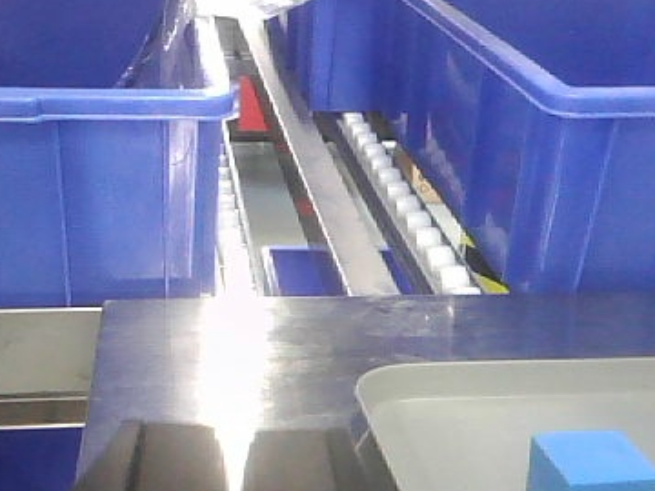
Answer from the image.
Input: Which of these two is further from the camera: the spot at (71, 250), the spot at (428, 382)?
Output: The spot at (71, 250).
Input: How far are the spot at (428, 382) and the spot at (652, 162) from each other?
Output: 9.5 inches.
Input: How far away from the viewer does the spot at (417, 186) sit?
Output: 33.2 inches.
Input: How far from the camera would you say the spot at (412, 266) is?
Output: 28.7 inches.
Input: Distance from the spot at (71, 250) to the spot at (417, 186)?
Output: 15.1 inches.
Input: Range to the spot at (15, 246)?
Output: 21.3 inches.
